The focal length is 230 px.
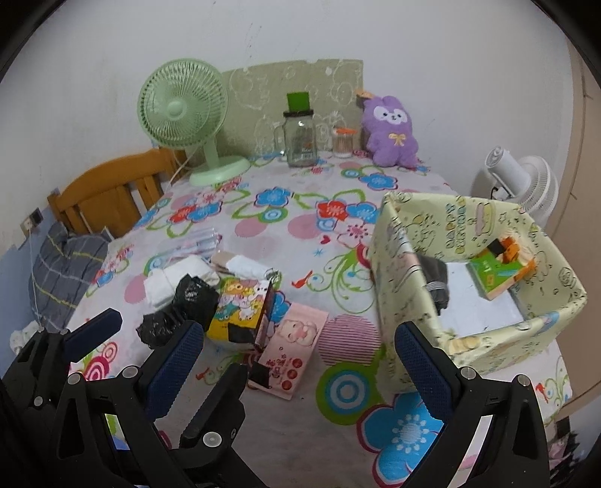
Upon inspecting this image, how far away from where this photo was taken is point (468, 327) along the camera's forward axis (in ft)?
0.585

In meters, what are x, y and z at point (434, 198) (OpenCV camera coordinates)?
(0.131, -0.057, 0.191)

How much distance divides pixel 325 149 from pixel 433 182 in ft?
1.083

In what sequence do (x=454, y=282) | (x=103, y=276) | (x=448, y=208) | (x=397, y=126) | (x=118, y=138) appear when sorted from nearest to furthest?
(x=448, y=208) < (x=454, y=282) < (x=103, y=276) < (x=397, y=126) < (x=118, y=138)

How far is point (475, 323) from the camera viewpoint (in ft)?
0.590

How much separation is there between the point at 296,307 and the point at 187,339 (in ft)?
0.480

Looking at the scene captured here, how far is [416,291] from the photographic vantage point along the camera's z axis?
0.395 feet

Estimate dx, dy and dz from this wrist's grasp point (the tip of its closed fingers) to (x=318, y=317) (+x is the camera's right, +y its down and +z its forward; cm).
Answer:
(1.8, 2.1, 8.8)

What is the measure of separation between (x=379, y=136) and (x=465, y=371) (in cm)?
55.4

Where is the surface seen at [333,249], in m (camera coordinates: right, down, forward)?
(0.046, -0.010, 0.299)

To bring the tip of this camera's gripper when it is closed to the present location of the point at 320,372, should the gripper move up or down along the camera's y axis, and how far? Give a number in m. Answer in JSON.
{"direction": "down", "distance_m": 0.063}

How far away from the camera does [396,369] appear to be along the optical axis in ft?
0.495

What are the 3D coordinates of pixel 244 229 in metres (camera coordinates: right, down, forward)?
(-0.084, -0.043, 0.352)

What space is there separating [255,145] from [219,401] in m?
0.685

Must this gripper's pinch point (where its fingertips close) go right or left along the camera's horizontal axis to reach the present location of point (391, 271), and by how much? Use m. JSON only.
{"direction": "right", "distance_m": 0.068}

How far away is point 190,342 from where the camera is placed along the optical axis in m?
0.094

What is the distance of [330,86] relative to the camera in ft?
1.650

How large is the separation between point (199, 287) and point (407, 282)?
0.182m

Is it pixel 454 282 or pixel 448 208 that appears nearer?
pixel 448 208

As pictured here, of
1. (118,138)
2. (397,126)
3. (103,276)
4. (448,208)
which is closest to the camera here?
(448,208)

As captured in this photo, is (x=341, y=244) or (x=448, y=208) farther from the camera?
(x=341, y=244)

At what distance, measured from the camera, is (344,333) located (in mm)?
208

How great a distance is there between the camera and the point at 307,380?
0.580 feet

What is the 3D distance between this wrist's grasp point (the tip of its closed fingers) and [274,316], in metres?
0.108

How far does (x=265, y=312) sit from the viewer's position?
21.6 cm

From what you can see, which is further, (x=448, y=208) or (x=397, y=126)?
(x=397, y=126)

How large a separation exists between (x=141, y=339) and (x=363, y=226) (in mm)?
327
